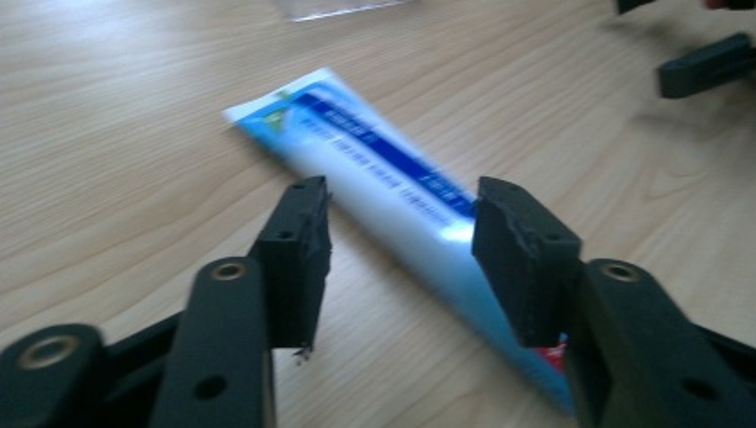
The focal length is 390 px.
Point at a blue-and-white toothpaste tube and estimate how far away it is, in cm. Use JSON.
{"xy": [311, 120], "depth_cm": 16.9}
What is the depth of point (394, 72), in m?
0.22
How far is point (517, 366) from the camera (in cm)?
14.5
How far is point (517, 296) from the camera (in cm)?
8.2
